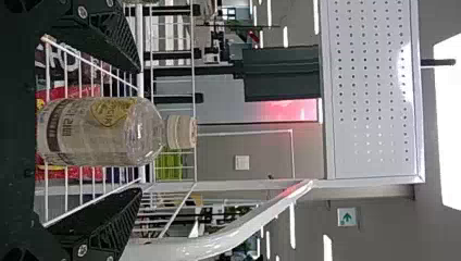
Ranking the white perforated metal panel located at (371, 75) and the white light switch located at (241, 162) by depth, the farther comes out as the white light switch.
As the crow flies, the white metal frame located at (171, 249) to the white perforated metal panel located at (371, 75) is 0.45 m.
